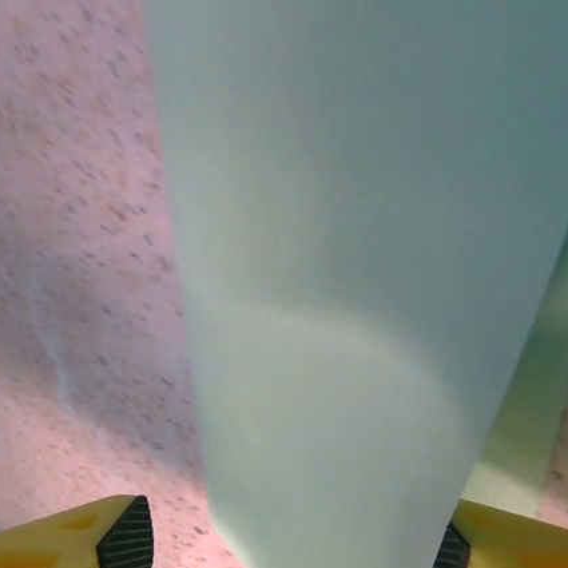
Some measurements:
(1) How far is the paper at (378, 266) in front of your fingers, counting only the gripper's forward direction? [meters]
Solution: Roughly 0.026 m ahead of the tips.
(2) In gripper terms, how much left/right and up/down until the tool tip points at the paper at (378, 266)? [meters]
Solution: About 0.018 m to the right and 0.038 m up.
